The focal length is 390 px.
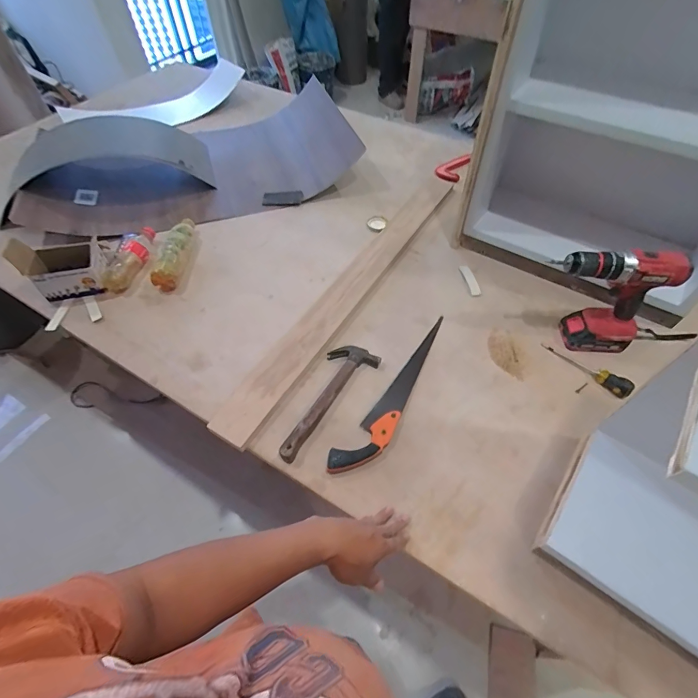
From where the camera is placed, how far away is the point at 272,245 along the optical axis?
1019 mm

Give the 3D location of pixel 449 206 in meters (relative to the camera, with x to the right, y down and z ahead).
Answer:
(0.272, -0.387, 1.057)

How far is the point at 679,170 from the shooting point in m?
0.82

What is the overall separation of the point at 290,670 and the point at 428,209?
1.00 m

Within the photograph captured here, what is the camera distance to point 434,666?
3.561 feet

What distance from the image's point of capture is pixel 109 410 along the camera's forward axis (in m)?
1.69

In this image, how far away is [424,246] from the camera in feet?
3.20

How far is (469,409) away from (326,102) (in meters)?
0.93

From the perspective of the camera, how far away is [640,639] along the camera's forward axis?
19.51 inches

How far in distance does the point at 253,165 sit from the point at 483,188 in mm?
623

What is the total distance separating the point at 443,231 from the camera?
1008mm

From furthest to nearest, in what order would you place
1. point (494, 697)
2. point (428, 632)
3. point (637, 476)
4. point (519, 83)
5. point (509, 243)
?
point (428, 632) > point (494, 697) > point (509, 243) > point (519, 83) > point (637, 476)

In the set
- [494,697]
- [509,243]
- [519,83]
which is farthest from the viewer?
[494,697]

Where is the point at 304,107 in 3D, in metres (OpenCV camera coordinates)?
(-0.130, -0.704, 1.133)

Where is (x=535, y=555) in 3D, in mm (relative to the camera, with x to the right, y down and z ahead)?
(271, 300, 564)

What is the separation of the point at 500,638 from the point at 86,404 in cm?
179.0

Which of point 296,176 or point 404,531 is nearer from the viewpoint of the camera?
point 404,531

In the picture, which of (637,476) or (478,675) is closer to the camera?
(637,476)

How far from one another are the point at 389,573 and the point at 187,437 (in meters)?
0.97

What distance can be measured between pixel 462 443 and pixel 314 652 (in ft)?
1.31

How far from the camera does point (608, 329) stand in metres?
0.75

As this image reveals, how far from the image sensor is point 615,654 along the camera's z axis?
495 millimetres

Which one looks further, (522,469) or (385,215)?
(385,215)
